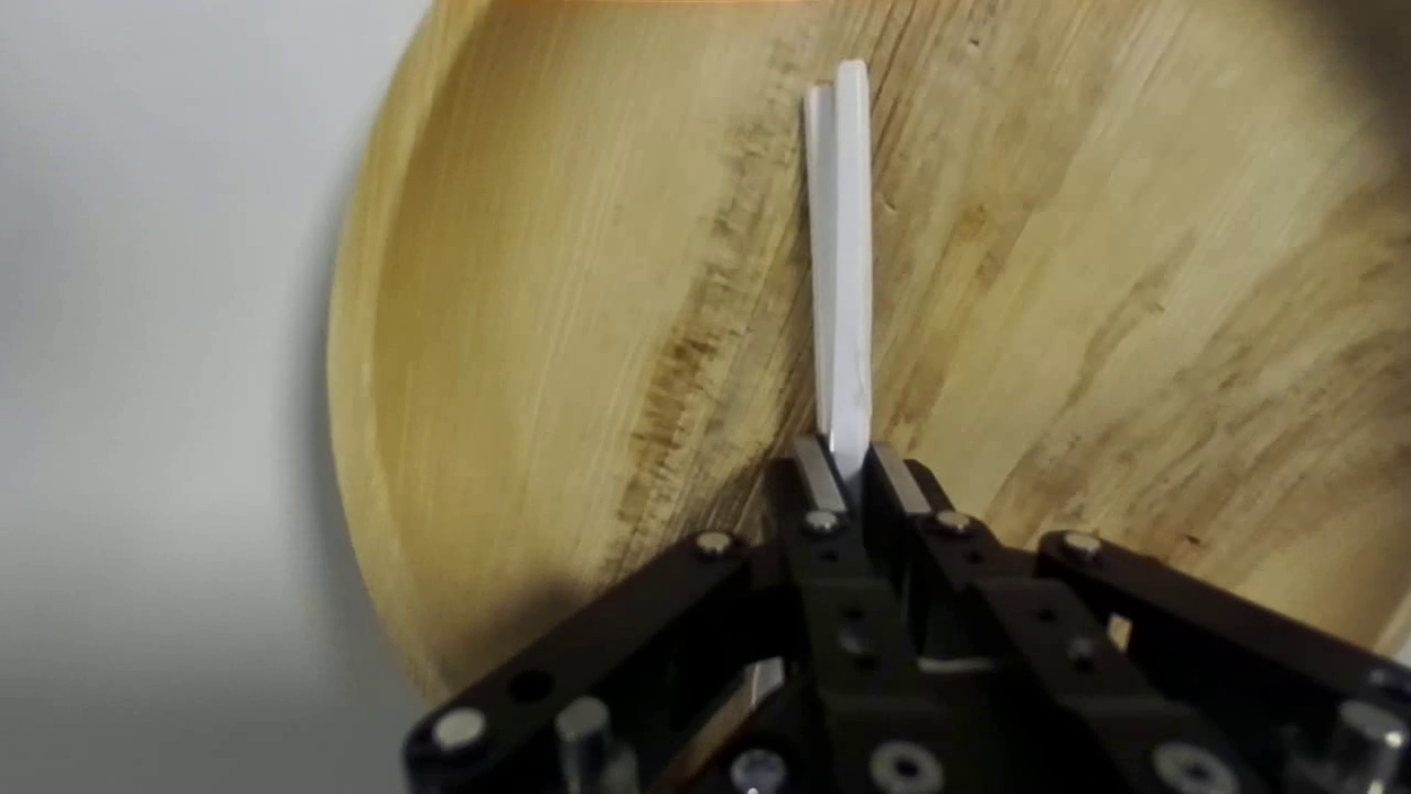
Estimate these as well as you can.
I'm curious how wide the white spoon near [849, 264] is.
About 1.2cm.
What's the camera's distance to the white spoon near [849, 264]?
The camera is 16.5cm from the white spoon near [849, 264].
